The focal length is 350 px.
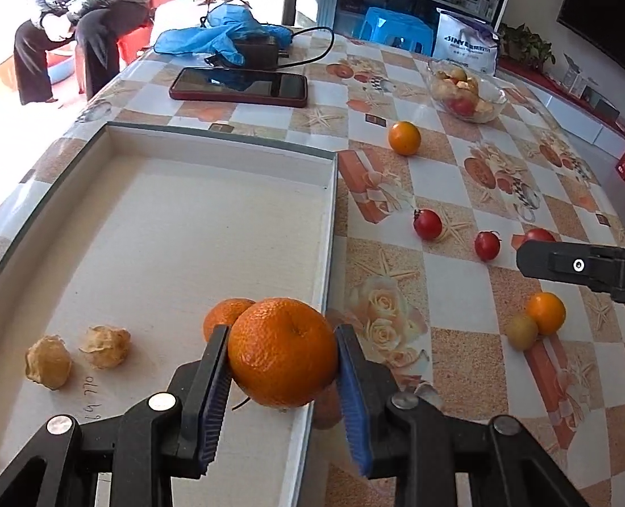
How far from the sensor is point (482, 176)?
0.35 metres

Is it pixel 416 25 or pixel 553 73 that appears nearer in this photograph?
pixel 416 25

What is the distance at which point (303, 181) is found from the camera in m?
0.29

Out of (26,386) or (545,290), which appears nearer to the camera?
(26,386)

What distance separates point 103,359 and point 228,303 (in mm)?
76

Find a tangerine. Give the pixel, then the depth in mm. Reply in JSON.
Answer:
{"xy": [281, 351], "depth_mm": 96}

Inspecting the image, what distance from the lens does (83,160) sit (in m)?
0.23

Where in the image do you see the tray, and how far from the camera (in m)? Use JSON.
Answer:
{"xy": [176, 212], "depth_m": 0.248}

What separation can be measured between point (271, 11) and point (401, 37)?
57.5 centimetres

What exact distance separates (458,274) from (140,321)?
0.762ft

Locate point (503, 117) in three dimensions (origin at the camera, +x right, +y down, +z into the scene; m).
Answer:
(0.314, -0.216, 0.475)

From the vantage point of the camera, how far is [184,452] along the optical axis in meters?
0.06

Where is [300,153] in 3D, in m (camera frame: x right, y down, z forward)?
(-0.009, -0.080, 0.269)

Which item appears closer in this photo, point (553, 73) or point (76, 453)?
point (76, 453)

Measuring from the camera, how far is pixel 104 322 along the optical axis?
0.607ft

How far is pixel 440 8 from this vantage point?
1.37 metres

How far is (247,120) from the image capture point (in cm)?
34.0

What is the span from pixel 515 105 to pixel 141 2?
53.68 inches

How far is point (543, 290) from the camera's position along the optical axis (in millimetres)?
267
